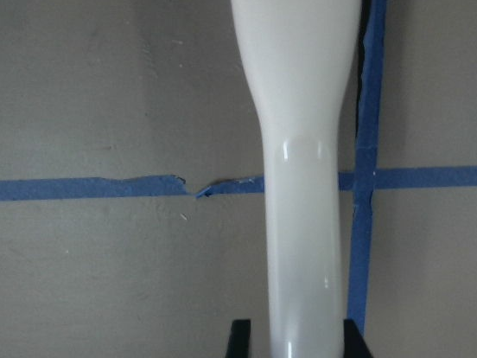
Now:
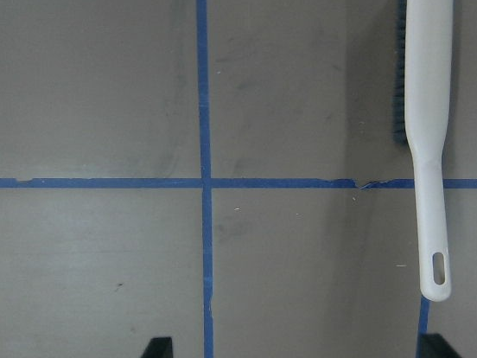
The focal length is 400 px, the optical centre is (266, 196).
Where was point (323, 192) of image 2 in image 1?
[115, 205]
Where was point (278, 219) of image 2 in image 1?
[31, 261]
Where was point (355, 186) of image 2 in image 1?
[184, 191]
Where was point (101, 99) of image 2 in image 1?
out of view
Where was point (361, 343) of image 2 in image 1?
out of view
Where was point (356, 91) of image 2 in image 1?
out of view
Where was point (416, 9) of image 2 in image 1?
out of view
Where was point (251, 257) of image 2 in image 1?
out of view
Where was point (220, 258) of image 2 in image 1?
out of view
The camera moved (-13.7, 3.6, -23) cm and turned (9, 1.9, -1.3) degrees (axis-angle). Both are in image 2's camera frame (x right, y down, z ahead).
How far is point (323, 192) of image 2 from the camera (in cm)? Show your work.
In image 1: (115, 205)
Lens distortion: small
With the camera's turn undone = (115, 205) rotated by (-9, -1.9, 1.3) degrees = (96, 265)
Disparity in x = 96 - 323 = -227 px
Pixels from centre = 96 - 266 = -170 px
Depth = (focal length × move right - pixels from centre × move ahead) / disparity = (400 × (-13.7) - (-170) × (-23)) / (-227) = (-5480 - 3910) / (-227) = -9390 / (-227) = 41.4 cm
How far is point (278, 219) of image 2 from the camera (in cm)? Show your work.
In image 1: (31, 261)
Lens distortion: small
With the camera's turn undone = (31, 261) rotated by (-9, -1.9, 1.3) degrees = (1, 324)
Disparity in x = 1 - 278 = -277 px
Pixels from centre = 1 - 266 = -265 px
Depth = (focal length × move right - pixels from centre × move ahead) / disparity = (400 × (-13.7) - (-265) × (-23)) / (-277) = (-5480 - 6095) / (-277) = -11575 / (-277) = 41.8 cm
